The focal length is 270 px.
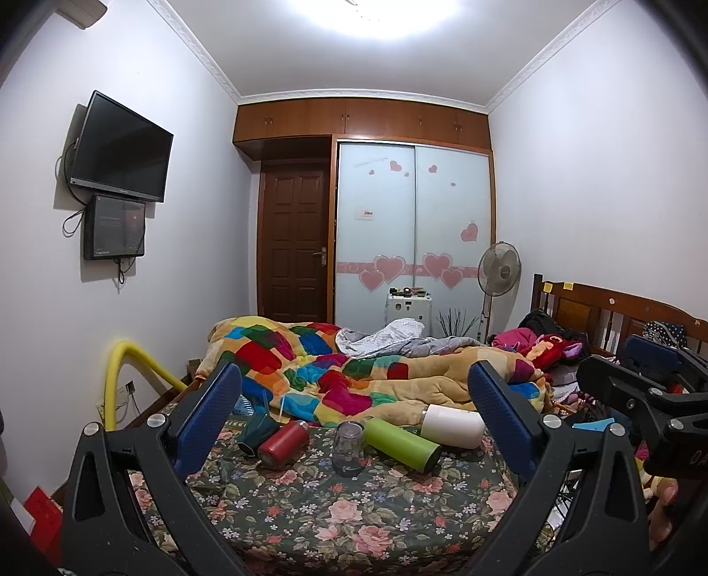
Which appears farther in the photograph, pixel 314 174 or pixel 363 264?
pixel 314 174

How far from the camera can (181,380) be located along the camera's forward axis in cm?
156.8

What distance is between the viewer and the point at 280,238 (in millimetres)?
3016

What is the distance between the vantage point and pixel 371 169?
233.1 centimetres

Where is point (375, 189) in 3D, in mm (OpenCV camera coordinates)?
(173, -859, 2353)

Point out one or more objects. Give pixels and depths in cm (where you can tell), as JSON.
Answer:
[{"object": "white bottle", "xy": [452, 425], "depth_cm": 47.7}, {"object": "dark teal cup", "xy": [258, 429], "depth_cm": 47.5}, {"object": "clear glass cup", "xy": [348, 447]}, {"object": "headboard", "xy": [619, 310]}, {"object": "yellow rail", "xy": [112, 376]}, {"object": "green bottle", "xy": [401, 443], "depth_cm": 45.6}]

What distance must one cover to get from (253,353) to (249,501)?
656 millimetres

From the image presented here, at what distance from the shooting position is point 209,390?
0.089m

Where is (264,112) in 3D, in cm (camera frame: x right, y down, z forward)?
(-90.8, -172.3, 221.3)

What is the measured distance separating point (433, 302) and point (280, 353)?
1737 mm

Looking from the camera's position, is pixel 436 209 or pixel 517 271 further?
pixel 436 209

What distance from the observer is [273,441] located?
1.472ft

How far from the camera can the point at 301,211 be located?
2982mm

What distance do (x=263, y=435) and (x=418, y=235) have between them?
2.189 meters

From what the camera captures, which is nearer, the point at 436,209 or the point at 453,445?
the point at 453,445

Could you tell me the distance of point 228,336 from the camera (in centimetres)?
104.4

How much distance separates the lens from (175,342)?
155.1cm

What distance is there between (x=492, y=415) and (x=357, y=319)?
2.408 meters
